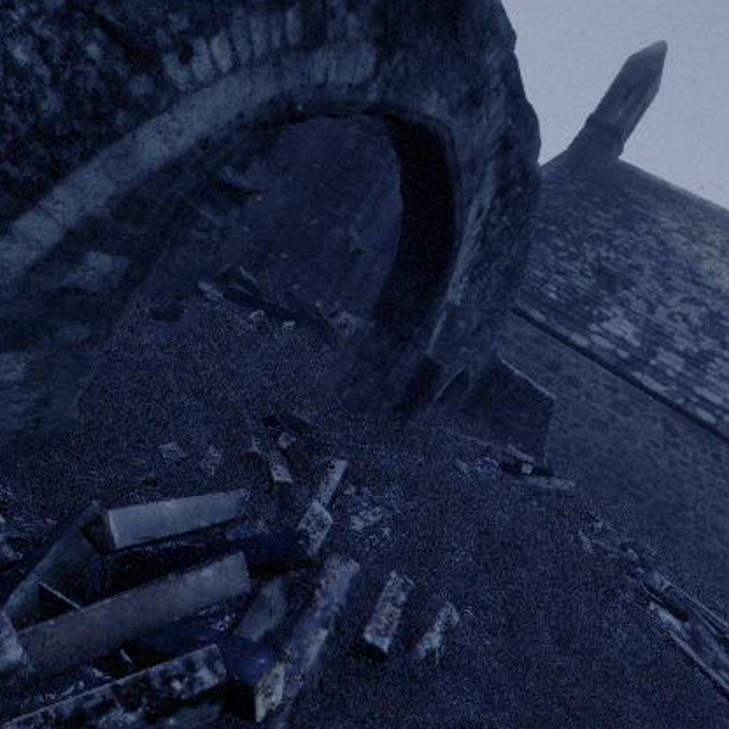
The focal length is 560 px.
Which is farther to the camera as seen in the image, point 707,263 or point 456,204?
point 707,263

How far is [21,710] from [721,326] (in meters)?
15.8

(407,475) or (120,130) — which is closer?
(120,130)

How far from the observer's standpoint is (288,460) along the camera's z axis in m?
5.28

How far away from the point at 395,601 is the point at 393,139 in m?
4.40

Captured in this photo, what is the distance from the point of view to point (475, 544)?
6.39 meters

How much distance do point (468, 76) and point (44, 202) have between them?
3.70 metres

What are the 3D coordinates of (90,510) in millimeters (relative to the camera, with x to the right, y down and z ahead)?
(-1557, 817, 3325)

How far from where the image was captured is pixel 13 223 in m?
2.73

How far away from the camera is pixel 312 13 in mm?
3252

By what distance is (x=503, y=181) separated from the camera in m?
6.64

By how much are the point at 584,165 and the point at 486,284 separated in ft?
41.0

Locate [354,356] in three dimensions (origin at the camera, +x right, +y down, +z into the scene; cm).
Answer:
(-12, -14, 772)

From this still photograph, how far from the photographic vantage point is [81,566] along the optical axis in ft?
10.4

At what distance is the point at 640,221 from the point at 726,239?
270 cm

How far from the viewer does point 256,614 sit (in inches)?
133

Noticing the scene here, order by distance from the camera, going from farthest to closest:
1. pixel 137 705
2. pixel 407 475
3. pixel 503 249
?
pixel 503 249, pixel 407 475, pixel 137 705

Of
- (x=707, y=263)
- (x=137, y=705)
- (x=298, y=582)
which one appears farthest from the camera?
(x=707, y=263)

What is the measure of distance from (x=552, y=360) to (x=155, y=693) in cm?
1247

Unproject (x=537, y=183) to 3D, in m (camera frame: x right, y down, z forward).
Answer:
(2.42, -2.55, 7.58)

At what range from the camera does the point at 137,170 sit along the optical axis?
304 cm

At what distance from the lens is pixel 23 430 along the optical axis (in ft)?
11.7

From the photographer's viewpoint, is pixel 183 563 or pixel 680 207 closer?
pixel 183 563
